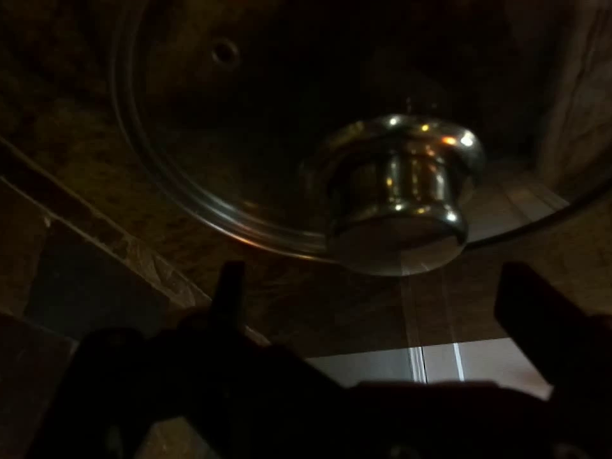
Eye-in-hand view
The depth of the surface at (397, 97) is 16.2 centimetres.
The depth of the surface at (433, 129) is 14.6 centimetres.
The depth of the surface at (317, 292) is 32.6 centimetres.
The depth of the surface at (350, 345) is 42.6 centimetres.
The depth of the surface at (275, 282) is 30.8 centimetres.
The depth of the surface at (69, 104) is 17.1 centimetres.
